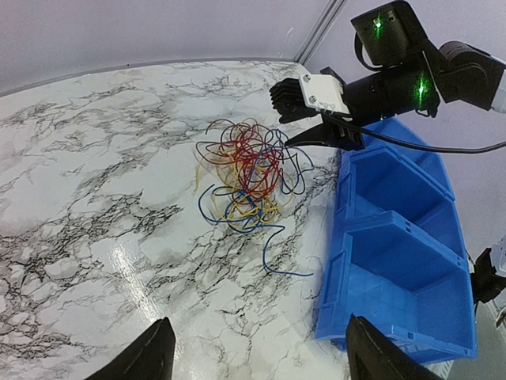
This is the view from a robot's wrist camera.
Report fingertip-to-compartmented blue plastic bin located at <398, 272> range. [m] Approximately 0.363 metres.
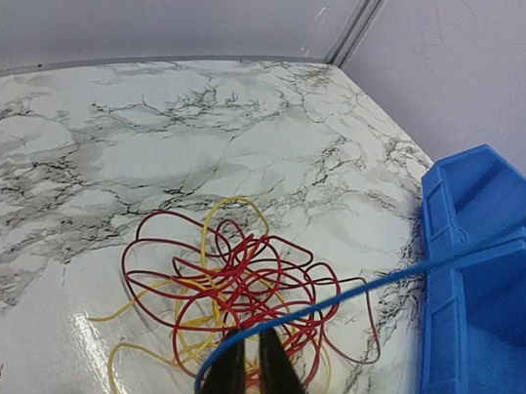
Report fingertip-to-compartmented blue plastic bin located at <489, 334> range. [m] Approximately 0.339 metres.
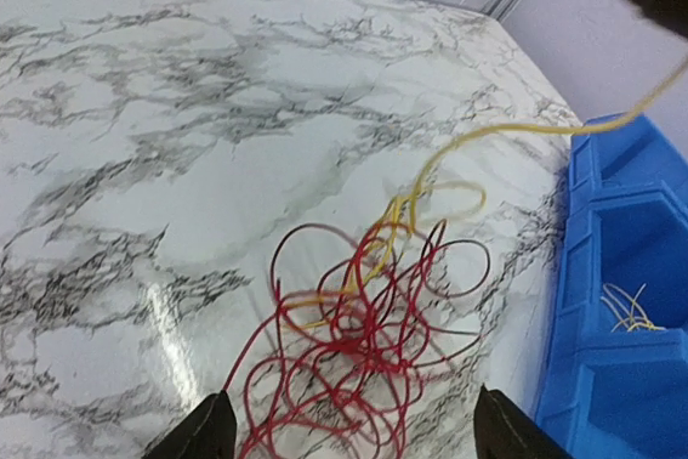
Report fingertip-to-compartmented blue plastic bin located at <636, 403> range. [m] Approximately 0.257 metres.
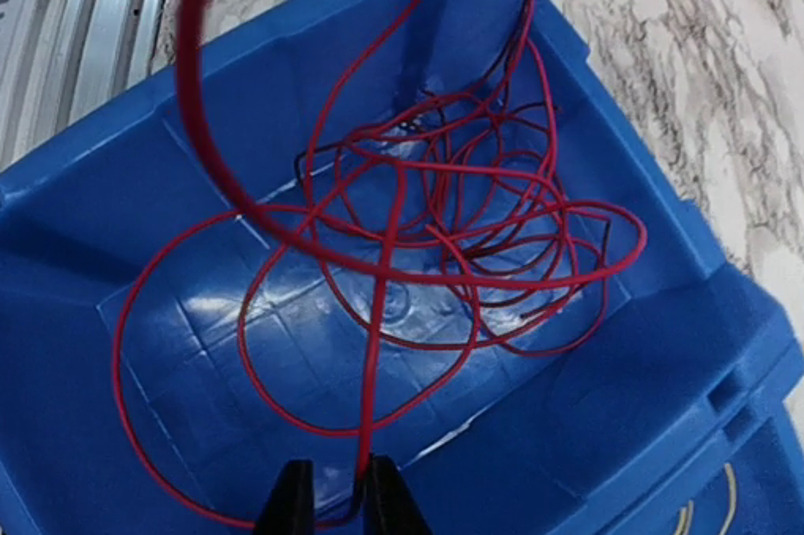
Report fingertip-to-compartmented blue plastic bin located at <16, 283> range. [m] Approximately 0.124 metres.
